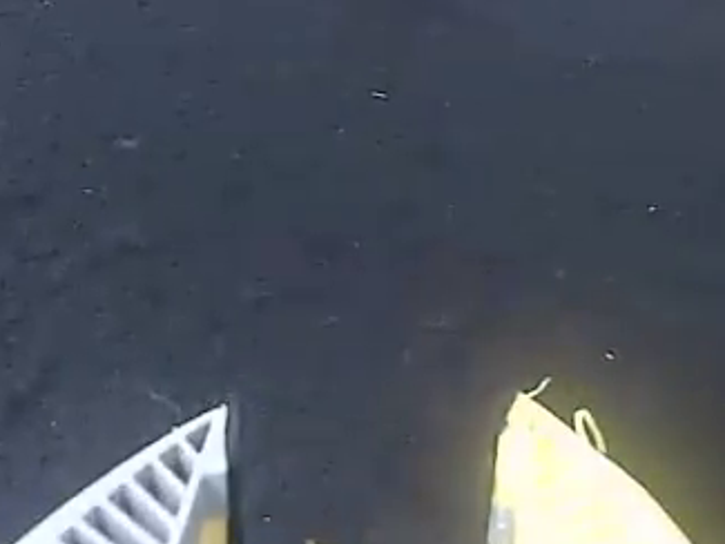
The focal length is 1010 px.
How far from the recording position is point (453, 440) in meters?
0.216

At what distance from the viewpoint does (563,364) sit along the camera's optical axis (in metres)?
0.229

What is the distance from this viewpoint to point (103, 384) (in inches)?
8.77

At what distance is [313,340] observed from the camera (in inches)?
9.11

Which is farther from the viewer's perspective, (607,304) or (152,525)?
(607,304)

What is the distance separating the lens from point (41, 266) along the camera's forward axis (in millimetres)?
242

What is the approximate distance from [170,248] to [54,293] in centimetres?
2.9

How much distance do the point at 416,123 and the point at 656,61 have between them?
74 mm

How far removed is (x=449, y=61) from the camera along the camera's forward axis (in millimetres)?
292

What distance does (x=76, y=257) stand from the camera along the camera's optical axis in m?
0.244

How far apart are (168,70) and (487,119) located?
90 millimetres

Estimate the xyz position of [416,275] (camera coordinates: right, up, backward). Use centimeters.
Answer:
(1.3, -0.1, -24.4)

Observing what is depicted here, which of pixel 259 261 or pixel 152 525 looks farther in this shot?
pixel 259 261

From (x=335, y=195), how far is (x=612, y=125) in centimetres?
7.9

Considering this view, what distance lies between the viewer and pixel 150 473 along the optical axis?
4.60 inches

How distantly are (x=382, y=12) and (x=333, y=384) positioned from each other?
13.0cm

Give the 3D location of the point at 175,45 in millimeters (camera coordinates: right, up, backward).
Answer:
(-54, 65, -292)

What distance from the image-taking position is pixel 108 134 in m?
0.270

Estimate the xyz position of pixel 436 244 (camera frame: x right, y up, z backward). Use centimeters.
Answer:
(1.8, 0.7, -25.0)

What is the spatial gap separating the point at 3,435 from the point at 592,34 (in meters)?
0.197

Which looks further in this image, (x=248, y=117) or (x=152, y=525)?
(x=248, y=117)
